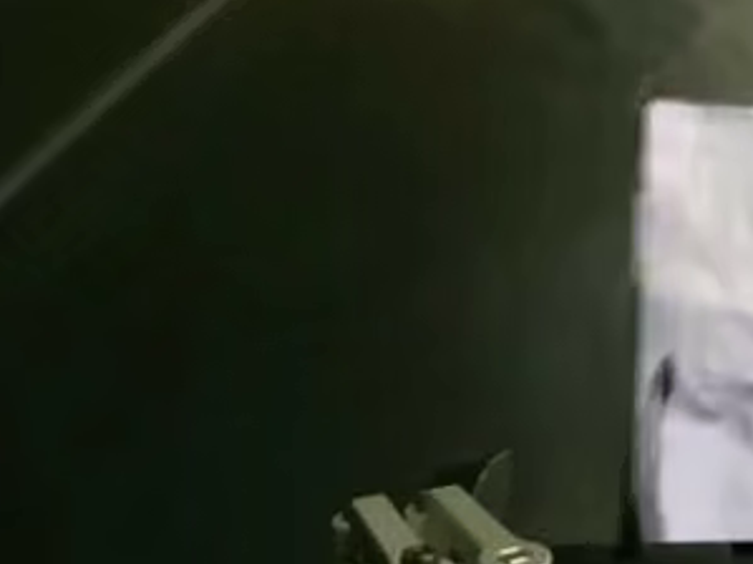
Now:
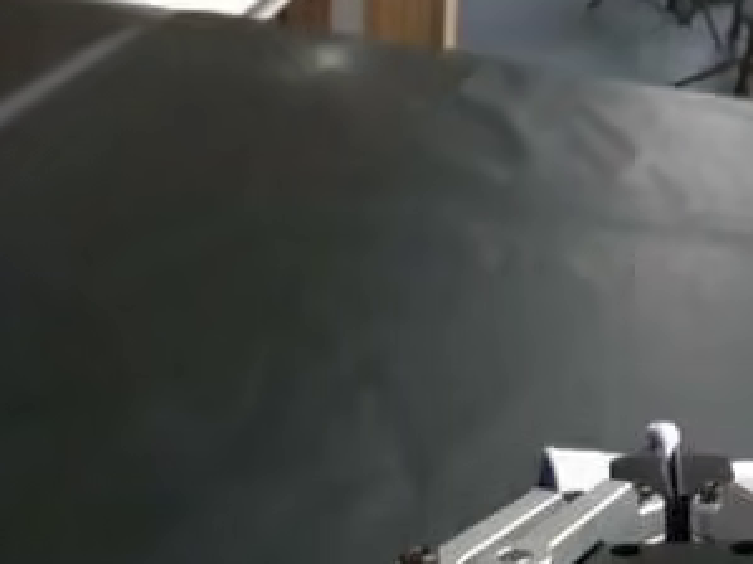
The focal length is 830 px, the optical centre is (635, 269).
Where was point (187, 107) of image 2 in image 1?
[307, 25]
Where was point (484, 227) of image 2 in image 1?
[567, 99]
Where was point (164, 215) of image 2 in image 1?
[300, 112]
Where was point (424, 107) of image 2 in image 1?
[508, 3]
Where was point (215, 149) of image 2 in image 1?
[334, 57]
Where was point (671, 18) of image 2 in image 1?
out of view
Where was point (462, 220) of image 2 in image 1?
[547, 94]
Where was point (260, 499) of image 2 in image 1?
[398, 312]
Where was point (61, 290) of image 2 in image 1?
[230, 175]
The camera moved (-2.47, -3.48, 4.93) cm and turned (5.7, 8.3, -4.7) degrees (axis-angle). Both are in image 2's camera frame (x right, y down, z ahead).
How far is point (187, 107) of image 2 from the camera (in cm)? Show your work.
Same point in image 1: (307, 25)
Lens distortion: small
With the camera's turn undone = (307, 25) rotated by (-5.7, -8.3, 4.7) degrees = (189, 67)
Shift in y = 67 - 107 = -40 px
Pixels from centre = 67 - 269 = -202 px
Depth = (focal length * move down - pixels from centre * move ahead) / shift = (830 * (-3.48) - (-202) * 4.93) / (-40) = (-2888.4 - (-995.86)) / (-40) = -1892.54 / (-40) = 47.3 cm
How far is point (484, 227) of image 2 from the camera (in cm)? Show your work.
Same point in image 1: (567, 99)
Lens distortion: small
With the camera's turn undone = (567, 99) rotated by (-5.7, -8.3, 4.7) degrees = (457, 171)
Shift in y = 171 - 227 = -56 px
Pixels from centre = 171 - 269 = -98 px
Depth = (focal length * move down - pixels from centre * move ahead) / shift = (830 * (-3.48) - (-98) * 4.93) / (-56) = (-2888.4 - (-483.14)) / (-56) = -2405.26 / (-56) = 43.0 cm
